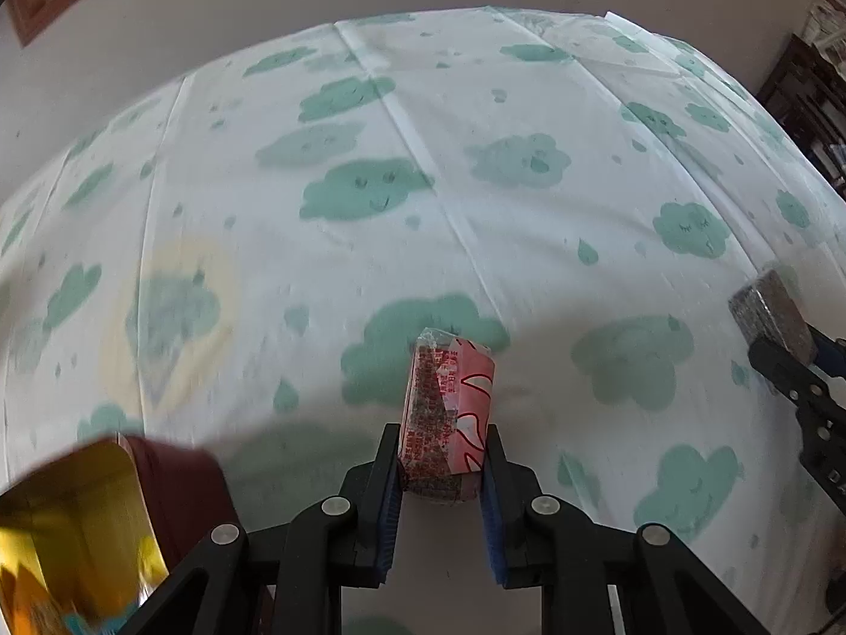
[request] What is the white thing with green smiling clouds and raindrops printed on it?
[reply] It is a tablecloth or sheet covering the table.
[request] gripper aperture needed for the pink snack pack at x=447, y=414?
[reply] 0.9 inches
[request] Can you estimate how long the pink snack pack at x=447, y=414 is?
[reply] 1.9 inches
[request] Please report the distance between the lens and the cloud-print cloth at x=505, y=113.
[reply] 8.1 inches
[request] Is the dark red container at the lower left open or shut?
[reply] Open
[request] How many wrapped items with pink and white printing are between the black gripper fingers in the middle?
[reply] One
